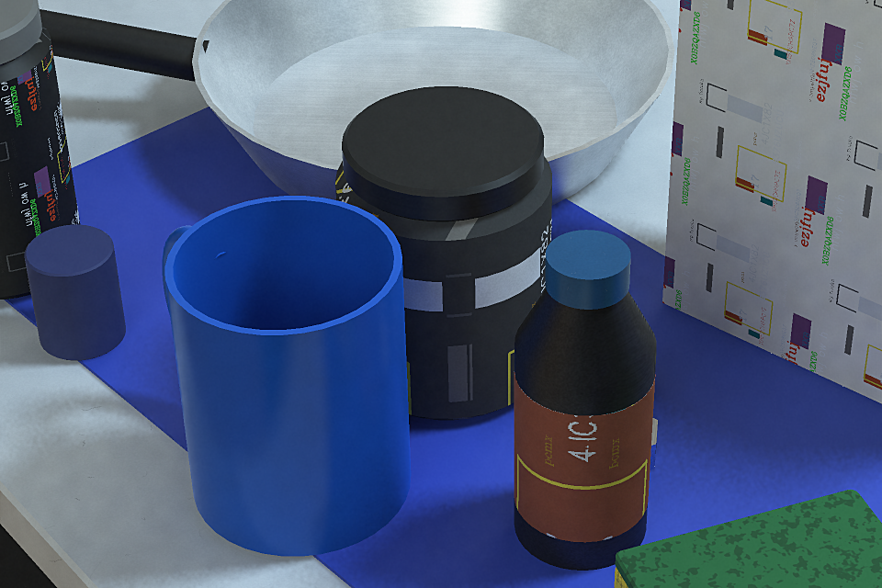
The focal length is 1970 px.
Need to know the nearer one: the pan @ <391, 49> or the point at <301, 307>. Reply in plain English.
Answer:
The point at <301, 307>, it seems.
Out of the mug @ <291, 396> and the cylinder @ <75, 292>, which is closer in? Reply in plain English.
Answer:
The mug, I think.
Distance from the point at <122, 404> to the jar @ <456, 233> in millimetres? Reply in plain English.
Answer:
It comes to 176 millimeters.
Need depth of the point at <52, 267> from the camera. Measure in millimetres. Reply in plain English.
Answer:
It's 834 millimeters away.
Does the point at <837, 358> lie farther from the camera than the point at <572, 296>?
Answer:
Yep.
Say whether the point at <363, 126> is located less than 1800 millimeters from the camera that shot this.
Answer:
Yep.
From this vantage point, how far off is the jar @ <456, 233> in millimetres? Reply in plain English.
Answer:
About 760 millimeters.
